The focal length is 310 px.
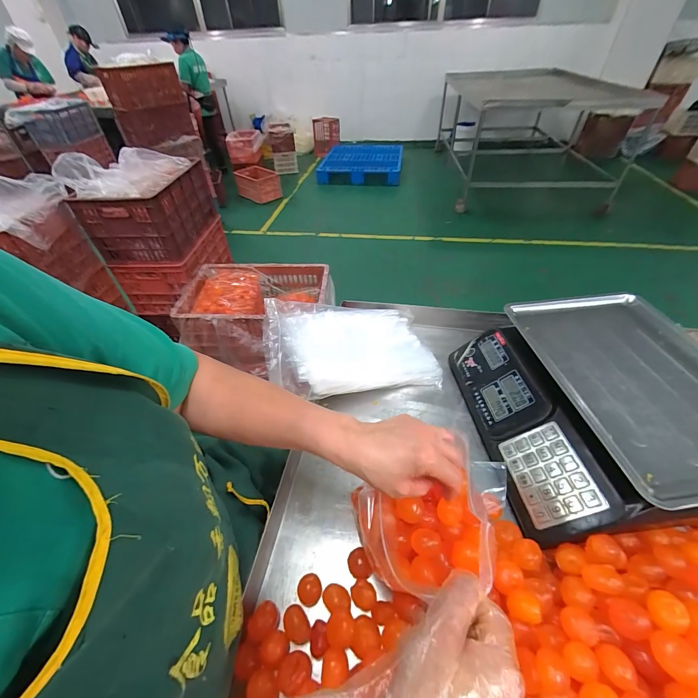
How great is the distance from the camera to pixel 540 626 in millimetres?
323

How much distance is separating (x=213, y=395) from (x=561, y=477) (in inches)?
17.05

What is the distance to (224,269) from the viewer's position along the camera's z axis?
1132 millimetres

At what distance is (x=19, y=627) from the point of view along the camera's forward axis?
0.465 ft

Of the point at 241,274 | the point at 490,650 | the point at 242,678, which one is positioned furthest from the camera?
the point at 241,274

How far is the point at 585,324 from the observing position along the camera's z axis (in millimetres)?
506

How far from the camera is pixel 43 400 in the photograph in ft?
0.569

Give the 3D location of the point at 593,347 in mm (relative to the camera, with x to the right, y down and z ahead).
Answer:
(368, -2, 473)

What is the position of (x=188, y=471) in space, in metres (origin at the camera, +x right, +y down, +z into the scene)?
(-0.124, 0.094, 0.243)

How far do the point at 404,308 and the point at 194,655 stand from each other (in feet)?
1.964

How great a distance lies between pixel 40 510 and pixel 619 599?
49.3cm

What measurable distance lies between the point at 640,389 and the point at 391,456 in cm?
37.7

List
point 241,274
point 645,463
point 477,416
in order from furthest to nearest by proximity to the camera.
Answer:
point 241,274 > point 477,416 > point 645,463

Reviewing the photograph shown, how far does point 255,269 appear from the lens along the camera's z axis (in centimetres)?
113.8

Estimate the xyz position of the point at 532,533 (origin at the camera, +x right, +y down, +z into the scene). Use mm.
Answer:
(228, 230, 391)

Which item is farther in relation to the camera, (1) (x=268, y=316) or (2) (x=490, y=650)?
(1) (x=268, y=316)

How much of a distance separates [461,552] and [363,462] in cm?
13.5

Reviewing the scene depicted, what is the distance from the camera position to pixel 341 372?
1.758 ft

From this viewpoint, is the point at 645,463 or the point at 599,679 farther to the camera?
the point at 645,463

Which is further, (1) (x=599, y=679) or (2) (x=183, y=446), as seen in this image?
(1) (x=599, y=679)

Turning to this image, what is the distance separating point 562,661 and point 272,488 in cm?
37.2

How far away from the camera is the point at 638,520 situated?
0.345 m

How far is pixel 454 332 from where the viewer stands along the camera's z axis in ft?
2.255
